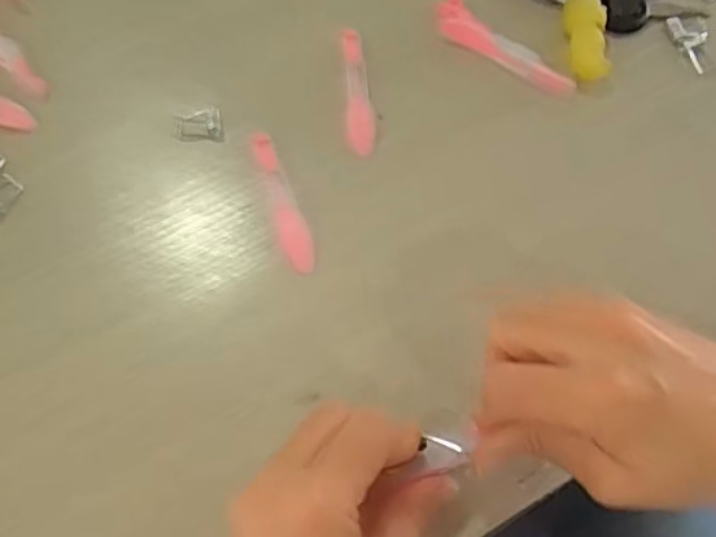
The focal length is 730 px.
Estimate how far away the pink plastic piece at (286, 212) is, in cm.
36.4
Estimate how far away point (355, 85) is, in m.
0.387
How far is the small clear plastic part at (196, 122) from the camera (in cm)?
38.1
